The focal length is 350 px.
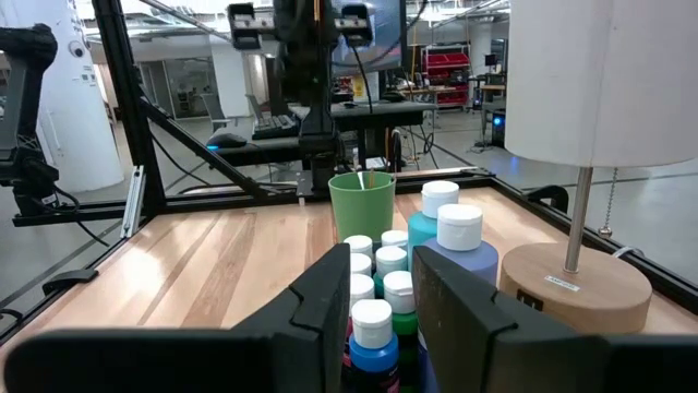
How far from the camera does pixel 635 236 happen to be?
2.104 m

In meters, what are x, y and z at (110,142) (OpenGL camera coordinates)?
(-2.359, 0.547, -3.439)

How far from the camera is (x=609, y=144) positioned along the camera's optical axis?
282 mm

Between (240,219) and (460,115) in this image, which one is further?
(460,115)

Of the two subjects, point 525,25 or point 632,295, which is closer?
point 525,25

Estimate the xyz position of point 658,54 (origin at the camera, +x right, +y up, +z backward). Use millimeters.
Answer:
(224, 105, -254)

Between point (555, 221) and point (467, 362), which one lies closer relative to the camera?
point (467, 362)

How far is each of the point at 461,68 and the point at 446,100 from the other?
0.491m

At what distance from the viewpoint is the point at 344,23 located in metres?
0.464

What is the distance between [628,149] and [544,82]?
0.084m

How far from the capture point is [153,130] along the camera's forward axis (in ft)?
2.476

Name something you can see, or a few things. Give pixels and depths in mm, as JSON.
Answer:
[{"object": "paint bottle", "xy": [374, 317], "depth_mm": 224}]

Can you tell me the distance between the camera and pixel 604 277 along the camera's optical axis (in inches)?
14.57

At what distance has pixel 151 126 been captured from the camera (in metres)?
0.745

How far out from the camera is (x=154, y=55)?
14.187ft

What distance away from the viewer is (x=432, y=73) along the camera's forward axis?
5070 mm

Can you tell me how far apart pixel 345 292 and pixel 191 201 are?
75.4 cm

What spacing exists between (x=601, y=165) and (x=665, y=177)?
3795mm
